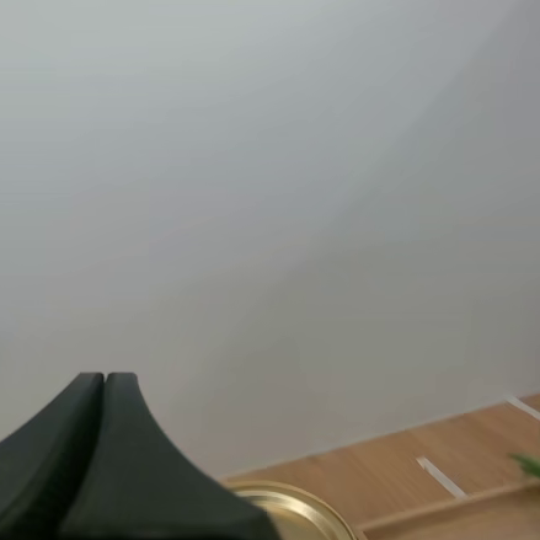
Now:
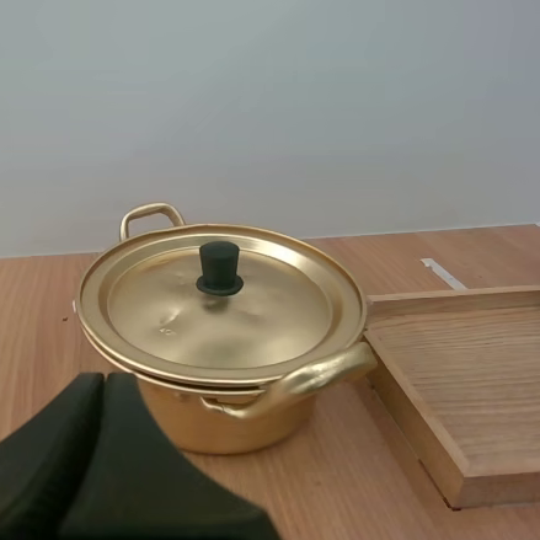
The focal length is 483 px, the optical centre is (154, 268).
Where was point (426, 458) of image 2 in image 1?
out of view
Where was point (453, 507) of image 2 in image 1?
out of view
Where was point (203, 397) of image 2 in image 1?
out of view
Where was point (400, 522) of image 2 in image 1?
out of view
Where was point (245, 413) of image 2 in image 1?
out of view
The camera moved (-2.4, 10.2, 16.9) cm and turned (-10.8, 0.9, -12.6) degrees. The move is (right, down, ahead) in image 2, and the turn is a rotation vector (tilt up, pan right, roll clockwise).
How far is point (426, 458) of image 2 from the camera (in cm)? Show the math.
Same point in image 1: out of view, so can't triangulate
Depth by eye ≈ 26.0 cm
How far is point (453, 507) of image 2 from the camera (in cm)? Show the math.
Same point in image 1: out of view, so can't triangulate
Depth by eye ≈ 24.0 cm
